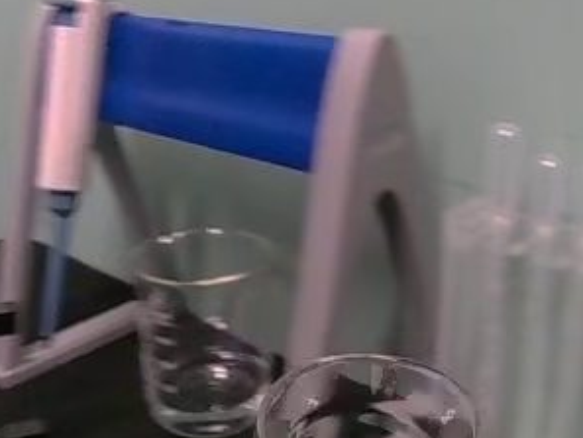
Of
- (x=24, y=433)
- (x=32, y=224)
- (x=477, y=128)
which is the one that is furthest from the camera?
(x=32, y=224)

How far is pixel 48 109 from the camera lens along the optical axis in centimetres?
49.6

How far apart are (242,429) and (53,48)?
0.912ft

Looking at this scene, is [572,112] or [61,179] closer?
[572,112]

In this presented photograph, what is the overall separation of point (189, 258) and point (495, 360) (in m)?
0.243

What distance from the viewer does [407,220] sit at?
1.374 ft

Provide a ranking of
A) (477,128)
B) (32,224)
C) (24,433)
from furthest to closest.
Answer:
(32,224) > (477,128) > (24,433)

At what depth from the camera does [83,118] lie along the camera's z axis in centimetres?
49.5

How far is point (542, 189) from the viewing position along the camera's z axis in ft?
1.193

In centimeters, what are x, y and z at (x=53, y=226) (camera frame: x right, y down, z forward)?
(-15.5, 0.5, 51.4)

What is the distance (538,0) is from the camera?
0.393 m

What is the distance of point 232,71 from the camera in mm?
428

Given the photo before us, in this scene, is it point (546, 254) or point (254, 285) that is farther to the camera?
point (254, 285)

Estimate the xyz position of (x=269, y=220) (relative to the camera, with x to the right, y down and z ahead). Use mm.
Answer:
(-16, 1, 592)

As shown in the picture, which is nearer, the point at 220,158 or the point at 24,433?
the point at 24,433

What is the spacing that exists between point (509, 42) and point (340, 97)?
0.362 ft

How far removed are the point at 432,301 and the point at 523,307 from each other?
52 millimetres

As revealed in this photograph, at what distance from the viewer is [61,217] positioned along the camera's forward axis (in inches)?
20.03

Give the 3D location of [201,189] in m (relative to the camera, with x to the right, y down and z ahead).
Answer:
(-0.074, -0.024, 0.640)

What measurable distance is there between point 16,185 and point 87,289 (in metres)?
0.208

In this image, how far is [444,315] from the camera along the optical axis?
40.0cm

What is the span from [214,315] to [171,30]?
0.578 ft

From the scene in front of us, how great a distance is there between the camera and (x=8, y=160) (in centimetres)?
87.0
